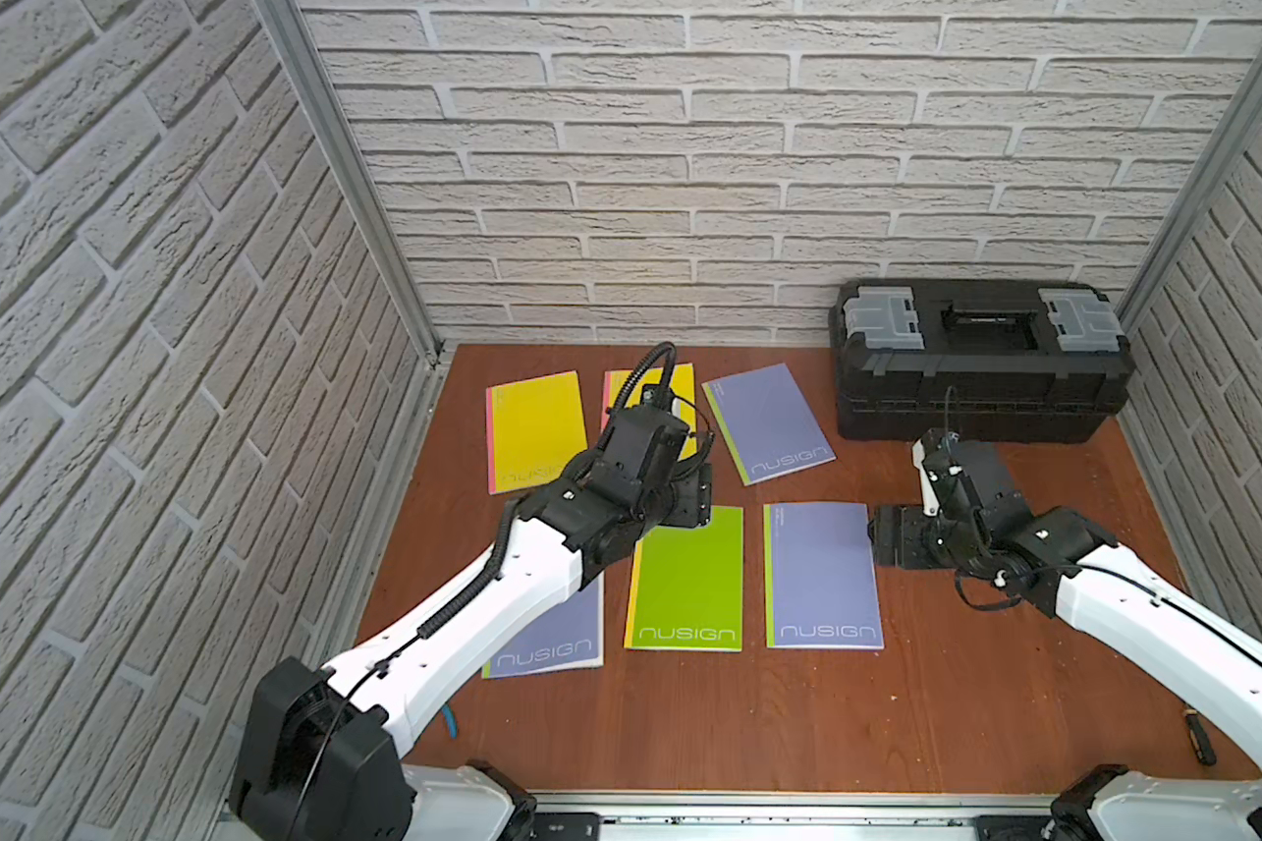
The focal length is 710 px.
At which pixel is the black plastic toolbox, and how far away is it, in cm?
(1016, 361), 98.1 cm
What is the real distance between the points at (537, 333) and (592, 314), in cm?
11.5
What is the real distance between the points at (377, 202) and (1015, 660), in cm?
108.5
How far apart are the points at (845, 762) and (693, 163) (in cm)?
80.4
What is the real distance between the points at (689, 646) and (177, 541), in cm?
55.7
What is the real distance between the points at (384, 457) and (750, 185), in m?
0.714
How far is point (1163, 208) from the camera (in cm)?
106.1
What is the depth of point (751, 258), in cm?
113.8
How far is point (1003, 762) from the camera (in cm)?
82.5
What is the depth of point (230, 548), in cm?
77.8
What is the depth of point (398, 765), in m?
0.419
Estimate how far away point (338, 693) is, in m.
0.429
